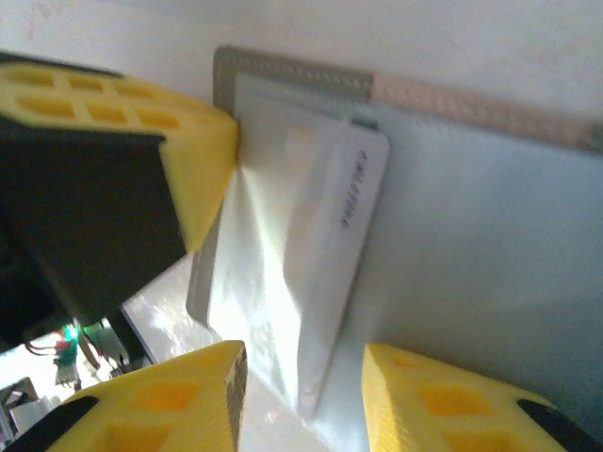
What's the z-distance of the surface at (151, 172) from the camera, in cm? about 8.3 centimeters
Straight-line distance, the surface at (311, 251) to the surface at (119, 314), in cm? about 19.6 centimeters
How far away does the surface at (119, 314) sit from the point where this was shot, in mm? about 251 millimeters
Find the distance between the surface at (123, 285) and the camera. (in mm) about 96 millimeters
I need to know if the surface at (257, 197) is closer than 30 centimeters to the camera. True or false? true
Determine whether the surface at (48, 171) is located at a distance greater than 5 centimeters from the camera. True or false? true
